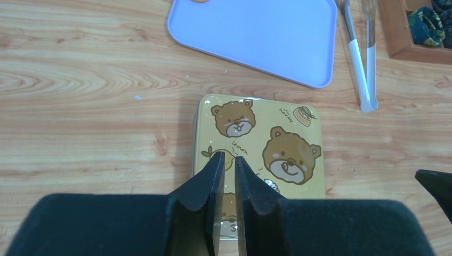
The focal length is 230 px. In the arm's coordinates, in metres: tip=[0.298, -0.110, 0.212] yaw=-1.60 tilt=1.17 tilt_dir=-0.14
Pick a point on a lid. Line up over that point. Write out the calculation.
Lid: pixel (267, 144)
Going straight down, the gripper lands at: (195, 180)
Error right in the image ≈ 0.088 m
Error up in the image ≈ 0.047 m
Image right, in the arm's axes = (cos(yaw), sin(yaw)) = (cos(-1.60), sin(-1.60)) = (-0.029, -1.000)
Image up, in the arm's axes = (-sin(yaw), cos(yaw)) = (1.000, -0.029)
Move = error right × image right + error up × image up = 0.088 × (-0.029, -1.000) + 0.047 × (1.000, -0.029) = (0.044, -0.089) m
New position = tip + move = (0.298, -0.110) + (0.044, -0.089) = (0.342, -0.199) m
Distance to move = √(0.044² + (-0.089)²) = 0.099 m
Lined up before moving (within 0.02 m)? 0.099 ≥ 0.02, so no
